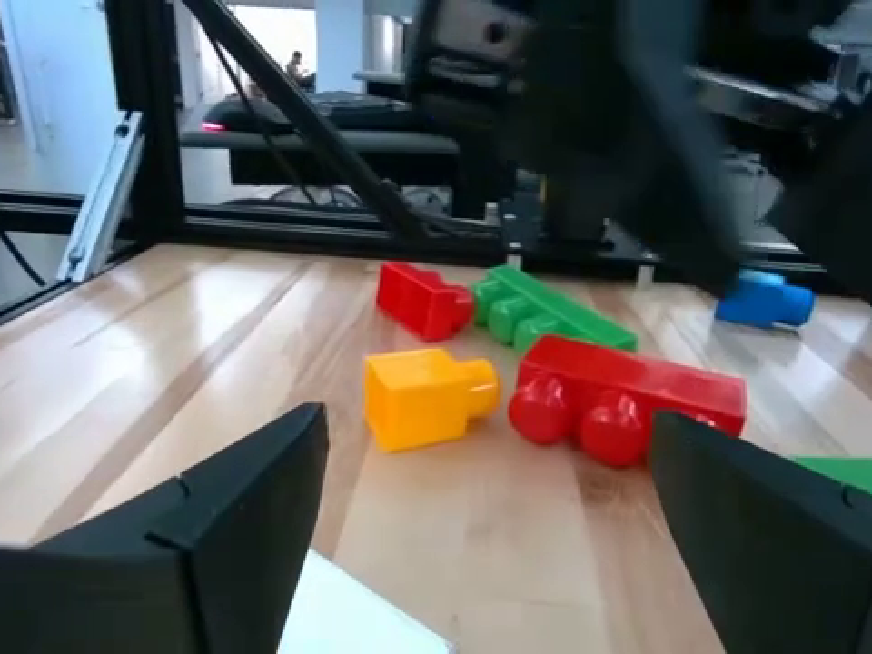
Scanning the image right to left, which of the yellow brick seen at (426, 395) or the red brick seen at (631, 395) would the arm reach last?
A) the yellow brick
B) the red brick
A)
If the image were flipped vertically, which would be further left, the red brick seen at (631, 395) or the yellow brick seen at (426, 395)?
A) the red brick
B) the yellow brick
B)
